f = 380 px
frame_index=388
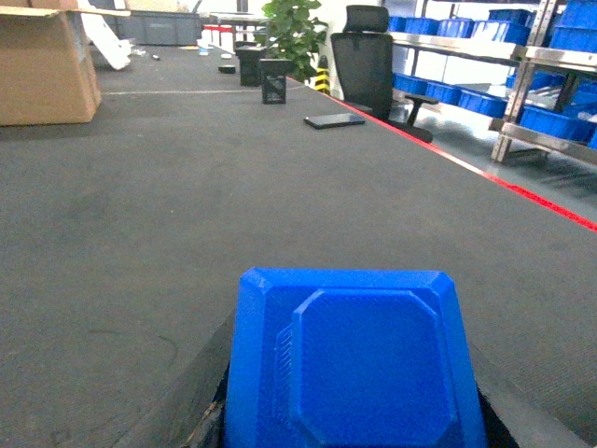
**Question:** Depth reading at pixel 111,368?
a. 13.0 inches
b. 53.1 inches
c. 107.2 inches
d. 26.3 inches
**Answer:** a

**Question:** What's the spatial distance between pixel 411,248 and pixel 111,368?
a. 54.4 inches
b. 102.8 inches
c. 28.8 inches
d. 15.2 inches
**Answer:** d

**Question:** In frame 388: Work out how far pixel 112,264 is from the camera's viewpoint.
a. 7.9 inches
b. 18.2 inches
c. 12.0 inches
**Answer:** b

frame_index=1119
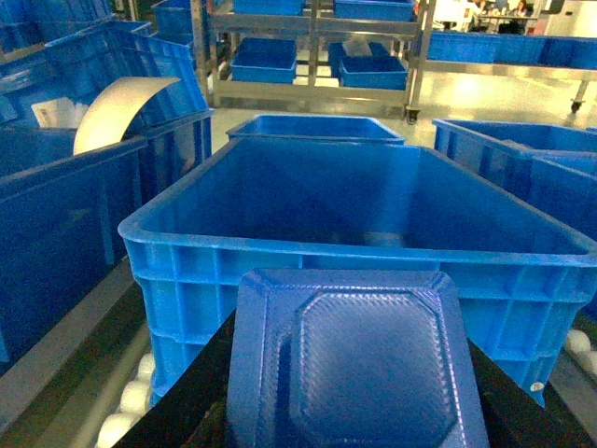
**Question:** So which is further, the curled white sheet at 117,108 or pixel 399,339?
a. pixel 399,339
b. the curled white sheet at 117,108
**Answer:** b

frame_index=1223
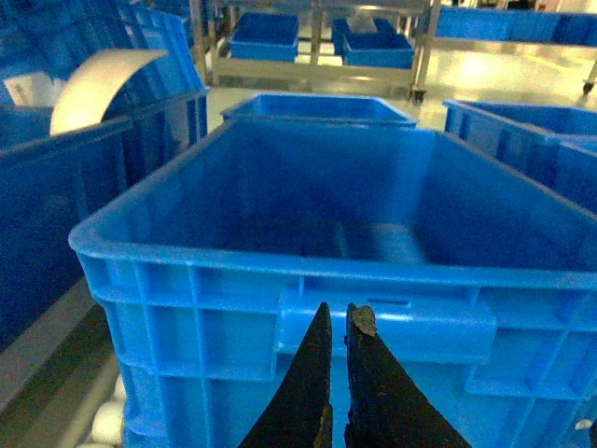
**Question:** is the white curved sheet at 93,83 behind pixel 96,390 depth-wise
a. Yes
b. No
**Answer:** a

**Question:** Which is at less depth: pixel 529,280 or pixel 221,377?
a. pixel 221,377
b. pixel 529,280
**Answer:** b

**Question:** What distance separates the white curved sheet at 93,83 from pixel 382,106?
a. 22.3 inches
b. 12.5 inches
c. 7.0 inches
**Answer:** a

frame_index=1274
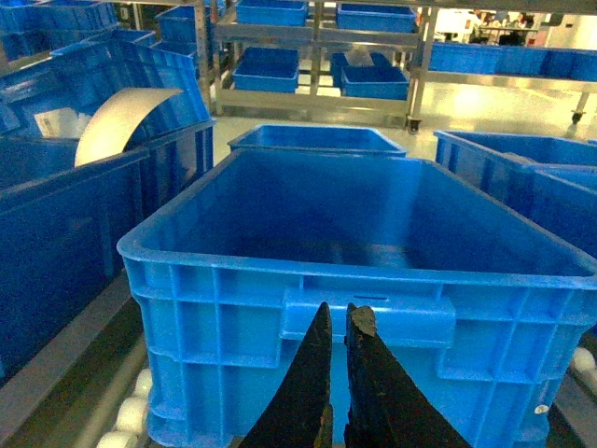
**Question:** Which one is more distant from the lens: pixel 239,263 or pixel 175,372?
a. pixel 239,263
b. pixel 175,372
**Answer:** b

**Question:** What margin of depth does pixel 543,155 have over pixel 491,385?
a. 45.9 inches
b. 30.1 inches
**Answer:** b

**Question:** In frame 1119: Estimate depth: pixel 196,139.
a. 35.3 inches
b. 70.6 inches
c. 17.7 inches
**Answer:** a

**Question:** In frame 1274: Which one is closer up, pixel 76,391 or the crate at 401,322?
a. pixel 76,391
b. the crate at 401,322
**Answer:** b

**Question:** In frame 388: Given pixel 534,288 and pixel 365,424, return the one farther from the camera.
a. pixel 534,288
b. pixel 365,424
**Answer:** a

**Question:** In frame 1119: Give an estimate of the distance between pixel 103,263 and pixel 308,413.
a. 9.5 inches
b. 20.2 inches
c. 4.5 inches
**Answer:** b

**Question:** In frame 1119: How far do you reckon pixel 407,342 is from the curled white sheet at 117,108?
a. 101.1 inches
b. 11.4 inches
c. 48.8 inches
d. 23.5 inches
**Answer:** d

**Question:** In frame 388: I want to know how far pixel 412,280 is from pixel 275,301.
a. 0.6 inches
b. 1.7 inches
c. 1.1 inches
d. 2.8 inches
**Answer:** c

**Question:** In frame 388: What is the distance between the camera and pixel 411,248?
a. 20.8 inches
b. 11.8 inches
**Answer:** a

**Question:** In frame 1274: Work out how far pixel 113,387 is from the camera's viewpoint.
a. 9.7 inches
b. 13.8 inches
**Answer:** b

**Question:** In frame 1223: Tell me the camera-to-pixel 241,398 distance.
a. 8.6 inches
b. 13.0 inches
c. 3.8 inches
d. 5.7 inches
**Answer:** a

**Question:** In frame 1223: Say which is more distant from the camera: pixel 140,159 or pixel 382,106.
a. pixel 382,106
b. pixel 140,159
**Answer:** a

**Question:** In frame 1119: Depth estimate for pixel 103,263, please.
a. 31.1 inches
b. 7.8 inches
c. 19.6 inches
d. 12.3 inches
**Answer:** c

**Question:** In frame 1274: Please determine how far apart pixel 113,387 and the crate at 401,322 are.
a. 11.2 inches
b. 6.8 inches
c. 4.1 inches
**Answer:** a

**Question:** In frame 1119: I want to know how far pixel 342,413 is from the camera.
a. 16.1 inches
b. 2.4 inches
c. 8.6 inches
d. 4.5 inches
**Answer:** b

